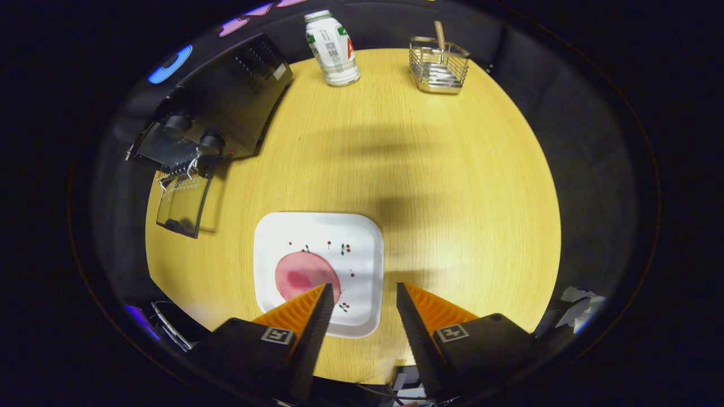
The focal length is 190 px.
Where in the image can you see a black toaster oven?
[226,104]

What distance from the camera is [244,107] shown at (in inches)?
6.98

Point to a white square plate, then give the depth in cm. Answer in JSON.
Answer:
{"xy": [345, 232], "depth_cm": 20.0}

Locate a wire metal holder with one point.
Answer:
[439,65]

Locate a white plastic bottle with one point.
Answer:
(332, 48)

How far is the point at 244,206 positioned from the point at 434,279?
0.28 meters

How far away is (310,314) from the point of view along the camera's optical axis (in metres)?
0.09

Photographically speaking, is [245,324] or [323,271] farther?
[323,271]

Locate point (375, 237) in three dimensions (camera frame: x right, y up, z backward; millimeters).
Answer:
(9, -31, -192)

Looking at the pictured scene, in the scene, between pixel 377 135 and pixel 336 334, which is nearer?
pixel 336 334

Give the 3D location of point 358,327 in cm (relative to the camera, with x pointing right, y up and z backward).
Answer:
(-1.0, -15.5, -17.6)

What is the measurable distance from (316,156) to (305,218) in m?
0.09

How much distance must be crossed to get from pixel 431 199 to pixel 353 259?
11.3 cm

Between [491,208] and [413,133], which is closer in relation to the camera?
[491,208]

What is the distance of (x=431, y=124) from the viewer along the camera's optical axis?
210mm

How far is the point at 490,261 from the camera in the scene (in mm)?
165

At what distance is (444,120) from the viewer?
20.8 centimetres

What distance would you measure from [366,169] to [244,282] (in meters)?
0.26

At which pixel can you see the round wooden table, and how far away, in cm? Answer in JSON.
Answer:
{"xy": [452, 186], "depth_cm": 19.0}

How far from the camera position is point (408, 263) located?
0.600 feet

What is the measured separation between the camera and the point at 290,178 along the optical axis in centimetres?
22.9

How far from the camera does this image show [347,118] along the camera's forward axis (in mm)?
235
